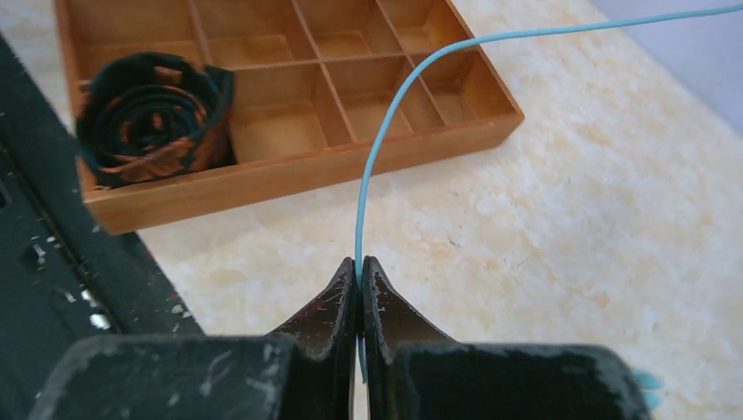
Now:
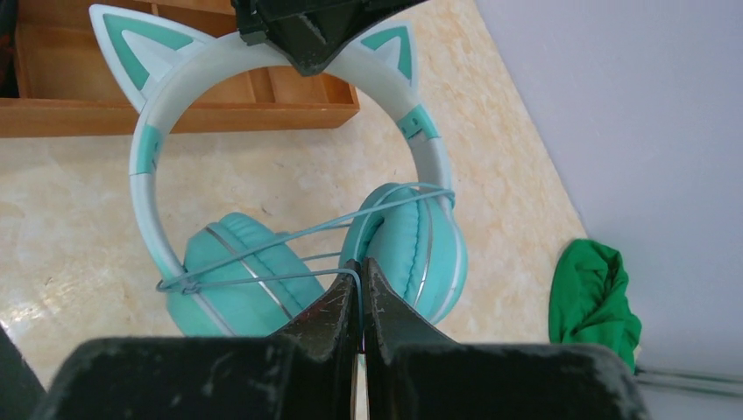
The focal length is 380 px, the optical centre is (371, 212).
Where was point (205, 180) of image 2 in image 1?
[390, 221]
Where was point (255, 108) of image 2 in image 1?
[428, 135]
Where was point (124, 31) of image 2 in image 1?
moved
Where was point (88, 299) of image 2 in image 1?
hidden
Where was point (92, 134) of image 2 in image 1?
[286, 193]
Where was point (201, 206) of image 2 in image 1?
[392, 248]
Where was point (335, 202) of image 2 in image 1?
[519, 223]
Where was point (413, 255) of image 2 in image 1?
out of view
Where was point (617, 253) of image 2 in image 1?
out of view
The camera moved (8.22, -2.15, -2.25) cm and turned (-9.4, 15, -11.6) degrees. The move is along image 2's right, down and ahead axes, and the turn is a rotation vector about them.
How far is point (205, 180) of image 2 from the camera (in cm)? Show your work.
Same point in image 1: (390, 221)
Lens distortion: small
Without the rotation = (390, 221) rotated by (9.4, -15, 11.6) degrees = (294, 151)
Shift in x = 294 - 205 = 89 px
Pixels from centre = 294 - 371 = -77 px
Depth = (focal length × move right - pixels from centre × move ahead) / shift = (380 × 8.22 - (-77) × (-2.25)) / 89 = (3123.6 - 173.25) / 89 = 2950.35 / 89 = 33.1 cm
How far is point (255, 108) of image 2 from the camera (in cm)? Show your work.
Same point in image 1: (428, 135)
Lens distortion: small
Without the rotation = (428, 135) rotated by (9.4, -15, 11.6) degrees = (350, 72)
Shift in x = 350 - 255 = 95 px
Pixels from centre = 350 - 371 = -21 px
Depth = (focal length × move right - pixels from centre × move ahead) / shift = (380 × 8.22 - (-21) × (-2.25)) / 95 = (3123.6 - 47.25) / 95 = 3076.35 / 95 = 32.4 cm
